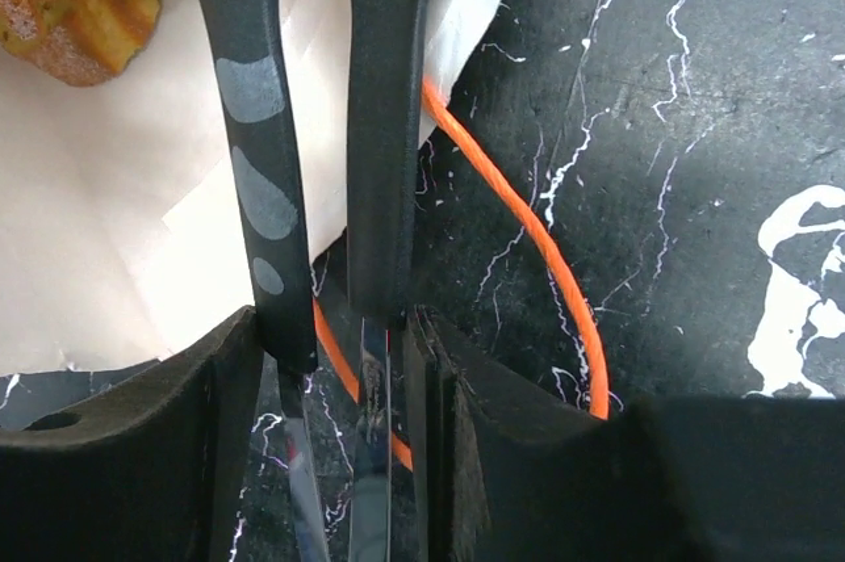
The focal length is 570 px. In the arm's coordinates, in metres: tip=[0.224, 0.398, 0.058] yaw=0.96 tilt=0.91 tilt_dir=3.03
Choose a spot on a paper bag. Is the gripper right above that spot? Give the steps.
Paper bag: pixel (25, 243)
Where the gripper would land: (333, 318)
Error right in the picture ~ -0.096 m
Error up in the picture ~ 0.017 m
Picture right, in the arm's axes = (cos(yaw), sin(yaw)) = (cos(0.96), sin(0.96)) = (0.574, 0.819)
Picture up, in the arm's axes = (-sin(yaw), cos(yaw)) = (-0.819, 0.574)
Move = error right * picture right + error up * picture up = -0.096 * (0.574, 0.819) + 0.017 * (-0.819, 0.574) = (-0.069, -0.069) m
Goal = tip + move = (0.224, 0.398) + (-0.069, -0.069) = (0.155, 0.329) m
Distance to move = sqrt((-0.069)**2 + (-0.069)**2) = 0.098 m
Lined up (within 0.02 m)? 0.098 >= 0.02, so no
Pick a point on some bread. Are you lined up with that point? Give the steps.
Bread: pixel (99, 24)
Where the gripper would land: (333, 318)
Error right in the picture ~ -0.114 m
Error up in the picture ~ 0.095 m
Picture right, in the arm's axes = (cos(yaw), sin(yaw)) = (cos(0.96), sin(0.96)) = (0.574, 0.819)
Picture up, in the arm's axes = (-sin(yaw), cos(yaw)) = (-0.819, 0.574)
Move = error right * picture right + error up * picture up = -0.114 * (0.574, 0.819) + 0.095 * (-0.819, 0.574) = (-0.143, -0.039) m
Goal = tip + move = (0.224, 0.398) + (-0.143, -0.039) = (0.081, 0.359) m
Distance to move = sqrt((-0.143)**2 + (-0.039)**2) = 0.148 m
Lined up (within 0.02 m)? 0.148 >= 0.02, so no
